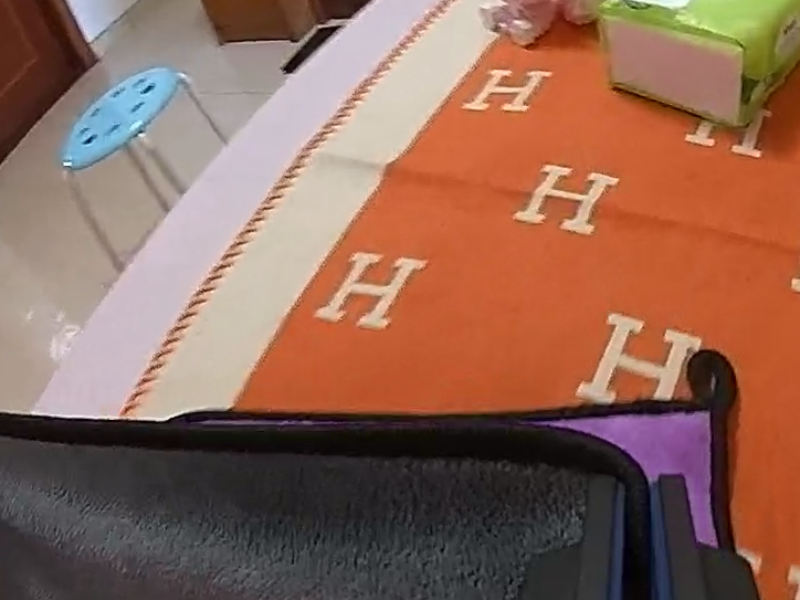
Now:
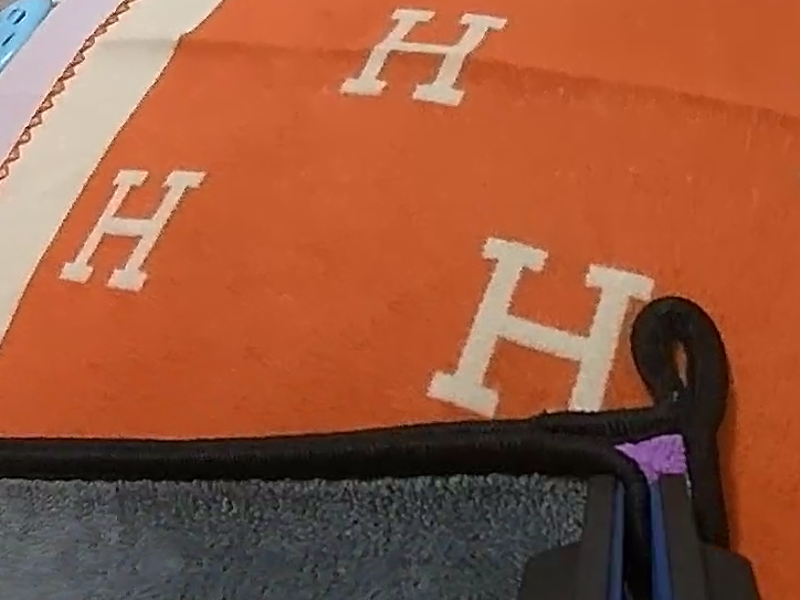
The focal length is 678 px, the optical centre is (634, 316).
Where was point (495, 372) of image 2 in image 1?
[613, 384]
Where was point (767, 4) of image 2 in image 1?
[781, 172]
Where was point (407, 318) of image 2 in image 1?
[564, 354]
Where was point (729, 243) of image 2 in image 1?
[744, 320]
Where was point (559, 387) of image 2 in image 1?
[647, 391]
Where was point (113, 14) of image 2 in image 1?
[319, 133]
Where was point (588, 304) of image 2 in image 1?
[665, 350]
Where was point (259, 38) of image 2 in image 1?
[450, 173]
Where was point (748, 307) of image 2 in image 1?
[751, 355]
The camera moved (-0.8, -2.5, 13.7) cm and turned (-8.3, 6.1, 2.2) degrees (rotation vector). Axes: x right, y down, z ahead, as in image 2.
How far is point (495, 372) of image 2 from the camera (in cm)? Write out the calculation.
In image 1: (613, 384)
Lens distortion: small
Corrected for the turn = (613, 384) rotated by (8.3, -6.1, -2.2) degrees = (541, 288)
Disparity in y = 288 - 372 = -84 px
Pixels from centre = 288 - 316 = -28 px
Depth = (focal length × move down - pixels from centre × move ahead) / disparity = (678 × (-2.5) - (-28) × 13.7) / (-84) = (-1695 - (-383.6)) / (-84) = -1311.4 / (-84) = 15.6 cm
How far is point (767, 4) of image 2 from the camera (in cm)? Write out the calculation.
In image 1: (781, 172)
Lens distortion: too large to triangulate
Depth by eye ≈ 21.8 cm
